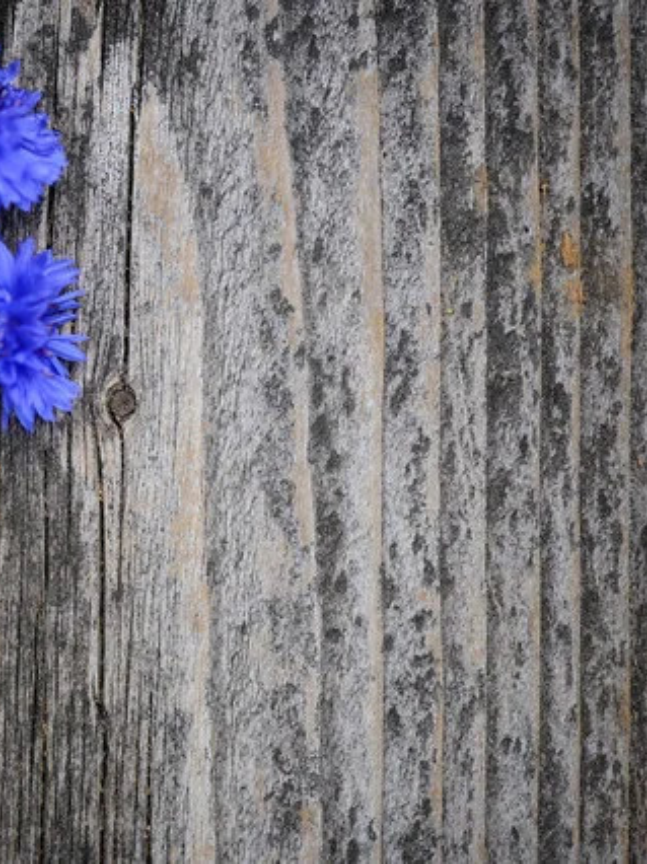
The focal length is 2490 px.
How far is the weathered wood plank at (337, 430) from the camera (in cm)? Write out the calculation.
Edge pixels: (326, 0), (363, 863)
Actual size: about 22.4 cm
Size in the image = sqrt((363 - 326)^2 + (863 - 0)^2) = 864 px
Distance from the camera = focal length * actual size / size in the image = 2490 * 22.4 / 864 = 64.6 cm
